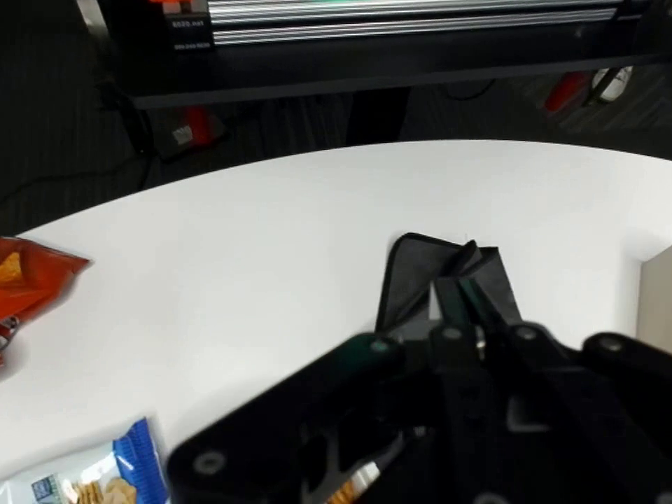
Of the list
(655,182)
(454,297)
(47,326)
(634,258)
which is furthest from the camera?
(655,182)

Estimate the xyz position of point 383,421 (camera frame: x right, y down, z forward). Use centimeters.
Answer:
(1.2, 4.1, 12.2)

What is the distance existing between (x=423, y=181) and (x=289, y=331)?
21.8 cm

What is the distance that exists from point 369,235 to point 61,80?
52.21 inches

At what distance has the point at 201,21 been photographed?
0.45 metres

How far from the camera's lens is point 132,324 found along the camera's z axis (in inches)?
17.76

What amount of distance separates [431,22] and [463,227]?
0.21 meters

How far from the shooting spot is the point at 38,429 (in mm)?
407

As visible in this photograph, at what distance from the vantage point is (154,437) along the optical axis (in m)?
0.41

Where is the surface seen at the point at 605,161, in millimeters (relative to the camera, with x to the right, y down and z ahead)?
(315, -106, 588)

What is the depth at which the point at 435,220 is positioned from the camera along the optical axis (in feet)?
1.74

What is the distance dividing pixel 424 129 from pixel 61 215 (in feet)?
3.27

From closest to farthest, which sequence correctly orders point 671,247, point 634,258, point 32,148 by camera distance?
point 671,247 < point 634,258 < point 32,148

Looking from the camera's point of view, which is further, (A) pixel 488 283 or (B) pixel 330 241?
(B) pixel 330 241

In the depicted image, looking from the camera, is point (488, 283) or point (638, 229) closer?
point (488, 283)

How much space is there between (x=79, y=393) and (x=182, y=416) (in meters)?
0.08

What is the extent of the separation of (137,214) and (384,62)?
0.908ft

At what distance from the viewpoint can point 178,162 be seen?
1.37 meters

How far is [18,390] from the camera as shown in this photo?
419 millimetres

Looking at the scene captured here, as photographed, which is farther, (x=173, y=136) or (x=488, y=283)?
(x=173, y=136)

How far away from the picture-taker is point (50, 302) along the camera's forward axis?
431 mm

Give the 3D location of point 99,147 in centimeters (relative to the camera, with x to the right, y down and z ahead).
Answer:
(-62.1, -27.6, 139.0)

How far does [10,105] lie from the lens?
1416mm
